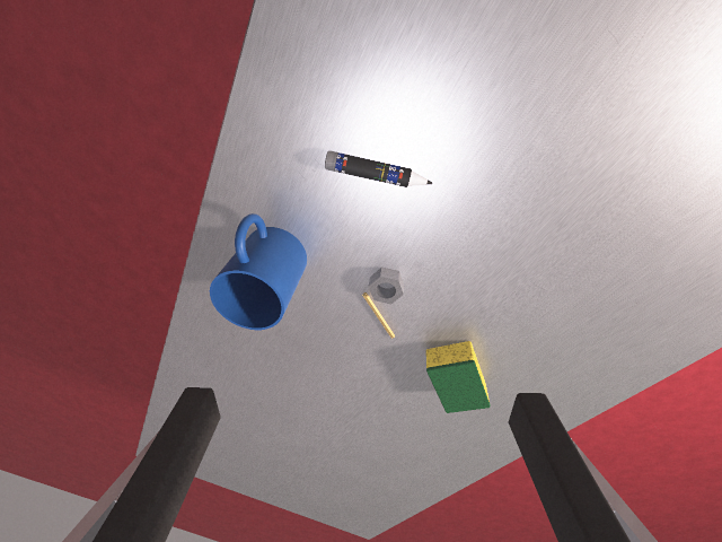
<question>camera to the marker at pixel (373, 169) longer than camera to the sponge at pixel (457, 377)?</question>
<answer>No.</answer>
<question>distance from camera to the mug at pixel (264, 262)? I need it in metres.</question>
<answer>0.355 m.</answer>
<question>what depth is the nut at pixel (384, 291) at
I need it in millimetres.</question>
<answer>436 mm.</answer>
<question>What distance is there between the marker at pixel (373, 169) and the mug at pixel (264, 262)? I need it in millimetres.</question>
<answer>146 mm.</answer>
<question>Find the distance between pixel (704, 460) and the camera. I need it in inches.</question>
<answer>73.5 in.</answer>
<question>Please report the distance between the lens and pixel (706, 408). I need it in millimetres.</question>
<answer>1642 mm.</answer>
